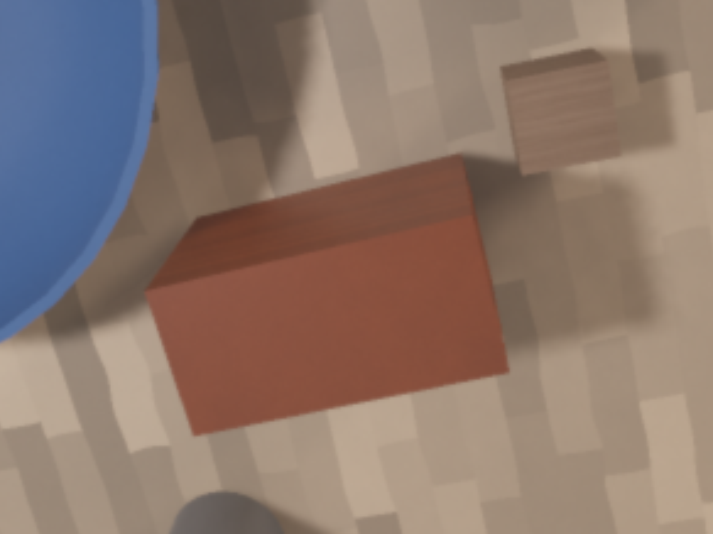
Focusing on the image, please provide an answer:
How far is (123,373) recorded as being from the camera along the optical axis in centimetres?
30.9

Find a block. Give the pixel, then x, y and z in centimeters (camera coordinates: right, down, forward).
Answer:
(329,300), at (-0.6, 0.7, 23.5)

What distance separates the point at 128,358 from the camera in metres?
0.308

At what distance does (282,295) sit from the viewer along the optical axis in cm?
23.5

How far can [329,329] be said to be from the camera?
23.7cm

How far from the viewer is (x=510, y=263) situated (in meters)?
0.292

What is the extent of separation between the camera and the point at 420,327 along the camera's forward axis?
0.235 meters

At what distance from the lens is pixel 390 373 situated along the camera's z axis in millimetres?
239

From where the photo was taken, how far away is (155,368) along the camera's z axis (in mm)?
308
